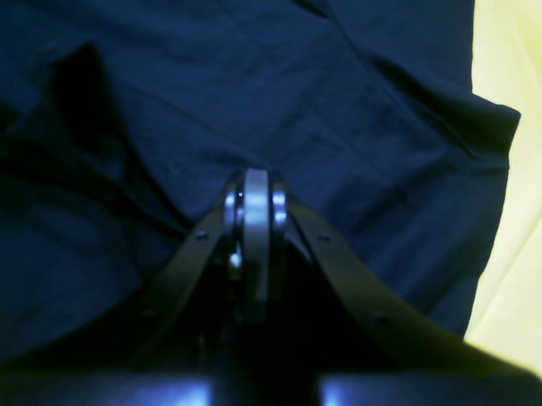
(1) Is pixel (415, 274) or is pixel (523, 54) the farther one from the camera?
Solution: Pixel (523, 54).
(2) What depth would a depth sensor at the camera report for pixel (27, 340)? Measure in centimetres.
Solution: Approx. 15.1 centimetres.
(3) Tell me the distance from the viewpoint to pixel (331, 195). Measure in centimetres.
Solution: Approx. 21.5 centimetres.
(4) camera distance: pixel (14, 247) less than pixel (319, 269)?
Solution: No.
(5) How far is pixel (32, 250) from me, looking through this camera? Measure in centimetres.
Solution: Approx. 15.9 centimetres.
